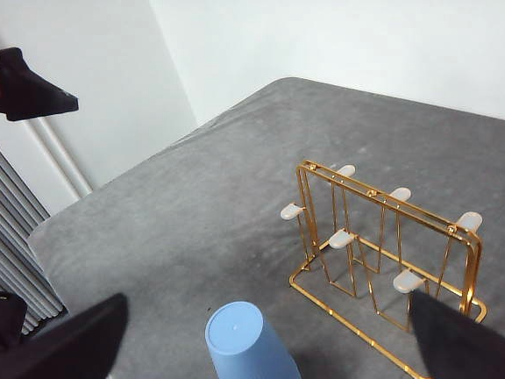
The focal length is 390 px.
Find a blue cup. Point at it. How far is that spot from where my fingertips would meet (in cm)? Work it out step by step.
Where the fingertips would meet: pixel (271, 304), depth ≈ 12.3 cm
Blue cup: pixel (256, 368), depth ≈ 36.7 cm
Ahead = object depth - fingertip depth = 36.7 - 12.3 = 24.4 cm
Right of the fingertips ≈ -1.2 cm
Down from the fingertips ≈ 11.8 cm
Total distance = √(ahead² + right² + down²) = √(24.4² + (-1.2)² + 11.8²) = 27.1 cm
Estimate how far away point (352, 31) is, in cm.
88.3
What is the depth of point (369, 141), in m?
0.792
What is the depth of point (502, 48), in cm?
68.0
